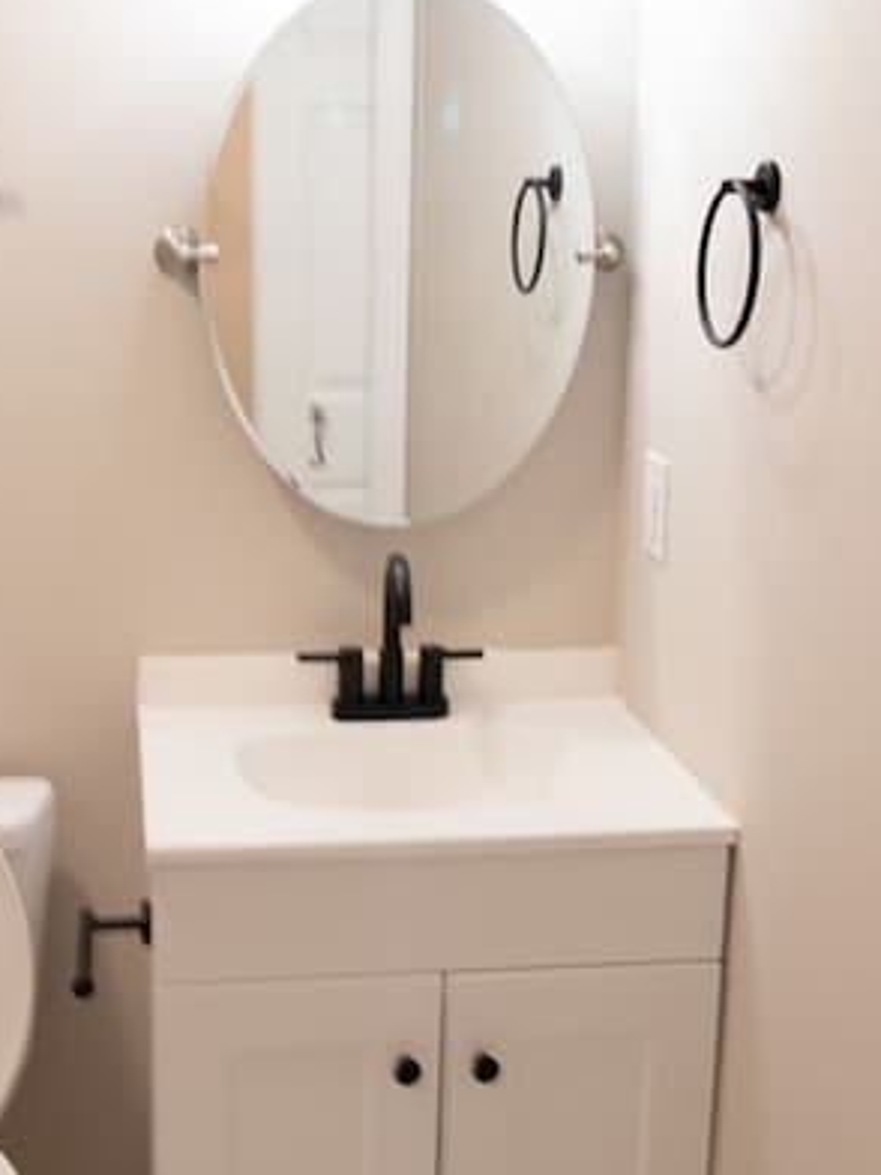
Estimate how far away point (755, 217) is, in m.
1.771
